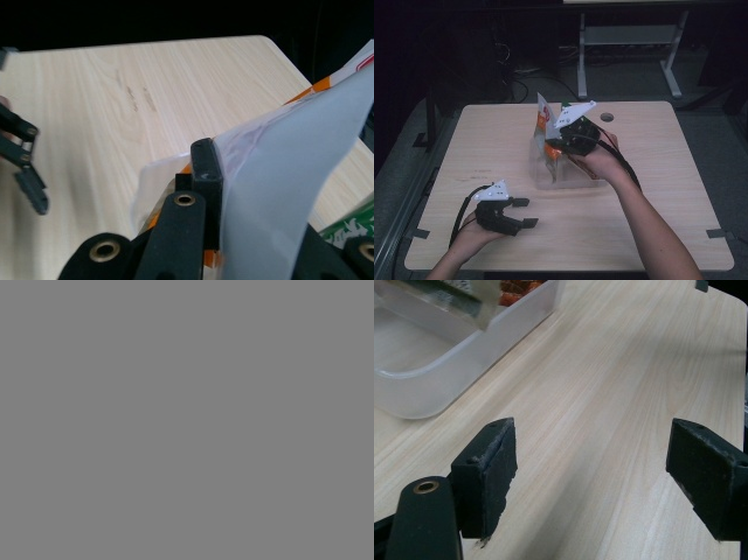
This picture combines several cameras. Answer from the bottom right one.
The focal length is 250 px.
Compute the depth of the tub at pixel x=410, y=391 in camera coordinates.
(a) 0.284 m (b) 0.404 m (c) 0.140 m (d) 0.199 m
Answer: (c)
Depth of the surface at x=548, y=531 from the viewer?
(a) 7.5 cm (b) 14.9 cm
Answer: (b)
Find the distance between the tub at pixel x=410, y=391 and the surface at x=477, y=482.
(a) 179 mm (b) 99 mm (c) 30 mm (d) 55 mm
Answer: (b)
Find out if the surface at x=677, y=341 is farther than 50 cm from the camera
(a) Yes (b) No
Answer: (b)
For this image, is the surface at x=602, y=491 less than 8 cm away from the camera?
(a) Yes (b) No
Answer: (b)
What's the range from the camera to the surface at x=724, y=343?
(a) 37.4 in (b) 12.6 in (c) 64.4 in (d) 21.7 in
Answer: (b)
